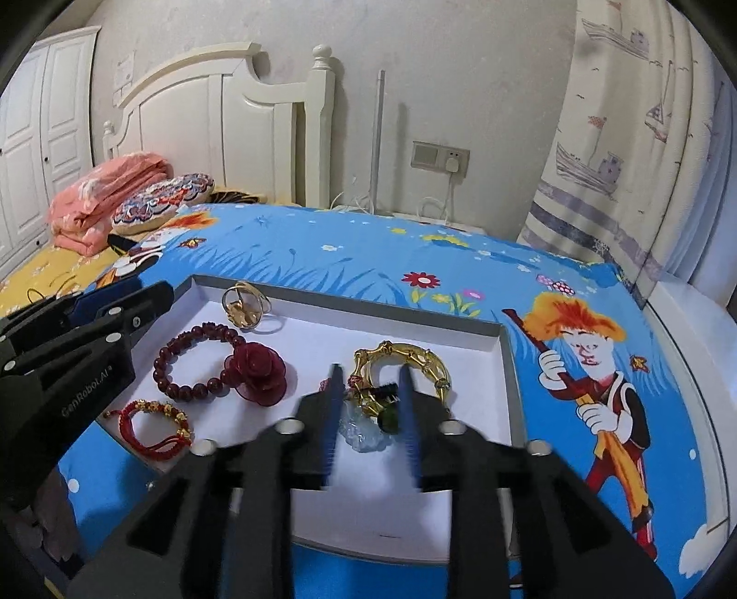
So is the blue cartoon bedsheet near (x=369, y=258) further from the camera than 200 mm, would you say? (yes/no) Yes
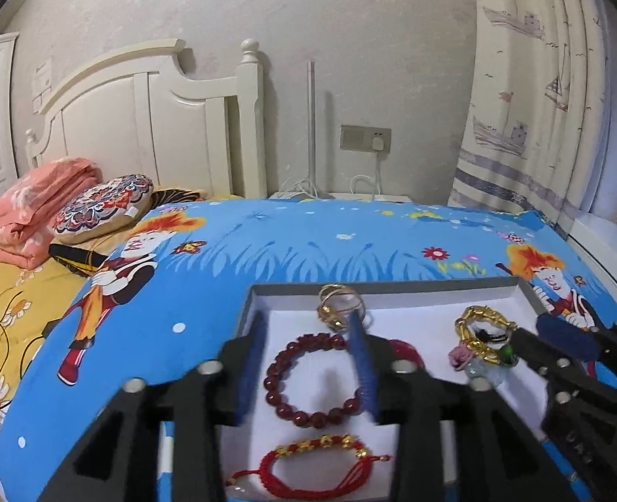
So is the white tray near (x=436, y=299) further from the camera than 400 mm, would you say? (yes/no) No
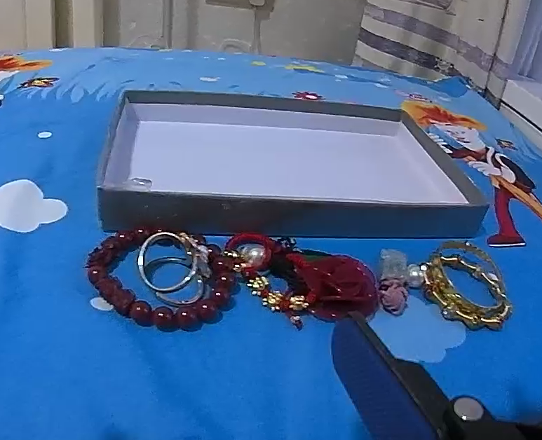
So is the shallow grey tray near (x=289, y=222) further from the camera than 500 mm, would you say? (yes/no) No
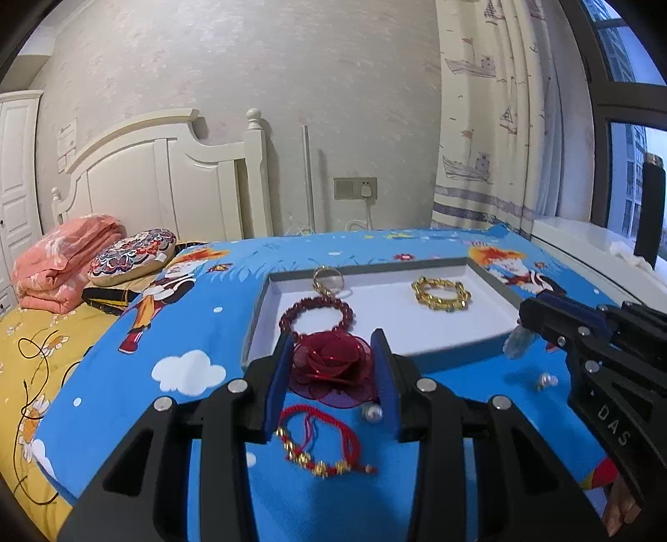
So is the spot at (x=477, y=320) further from the camera than 330 mm, would you say? (yes/no) No
